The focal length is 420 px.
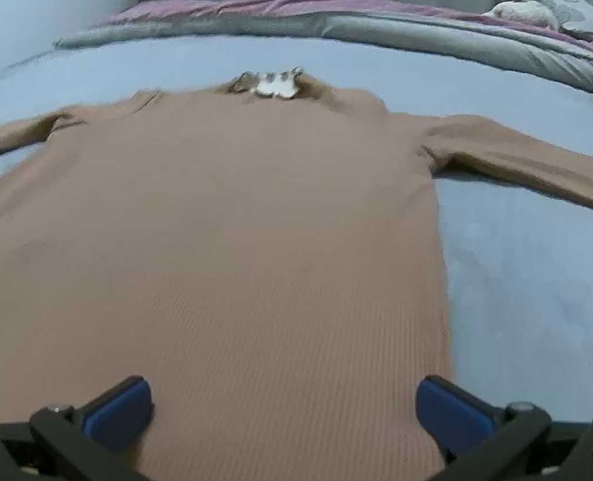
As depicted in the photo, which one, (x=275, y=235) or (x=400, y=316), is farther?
(x=275, y=235)

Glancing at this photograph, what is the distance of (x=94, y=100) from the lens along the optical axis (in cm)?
53.9

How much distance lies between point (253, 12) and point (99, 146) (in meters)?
0.875

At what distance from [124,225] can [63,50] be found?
4.730 ft

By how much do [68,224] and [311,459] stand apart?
206 mm

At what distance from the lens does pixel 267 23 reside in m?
1.027

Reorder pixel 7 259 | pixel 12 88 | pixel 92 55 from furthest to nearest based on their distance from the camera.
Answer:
pixel 92 55 → pixel 12 88 → pixel 7 259

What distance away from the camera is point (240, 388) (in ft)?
0.462

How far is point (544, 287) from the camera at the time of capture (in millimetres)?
201

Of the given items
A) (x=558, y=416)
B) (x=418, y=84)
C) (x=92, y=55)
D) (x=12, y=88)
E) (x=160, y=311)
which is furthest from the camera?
(x=92, y=55)

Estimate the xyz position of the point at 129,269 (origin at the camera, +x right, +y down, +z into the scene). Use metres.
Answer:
(-0.083, 0.014, 0.199)

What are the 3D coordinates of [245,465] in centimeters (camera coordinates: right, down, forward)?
(-1.6, 6.9, 11.6)

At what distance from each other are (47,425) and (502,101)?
0.643 metres

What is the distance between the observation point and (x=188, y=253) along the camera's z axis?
210 mm

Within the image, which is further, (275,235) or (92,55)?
(92,55)

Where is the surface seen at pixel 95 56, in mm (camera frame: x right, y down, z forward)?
(-536, -511, 972)

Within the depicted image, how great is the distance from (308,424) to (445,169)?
0.826 feet

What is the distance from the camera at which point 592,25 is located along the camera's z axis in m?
1.239

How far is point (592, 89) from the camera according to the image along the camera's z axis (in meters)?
0.776

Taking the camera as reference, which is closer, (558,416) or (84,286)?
(558,416)

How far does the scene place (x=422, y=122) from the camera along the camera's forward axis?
39.8 cm

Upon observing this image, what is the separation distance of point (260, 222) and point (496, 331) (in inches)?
5.34

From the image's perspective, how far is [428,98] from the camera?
1.687ft
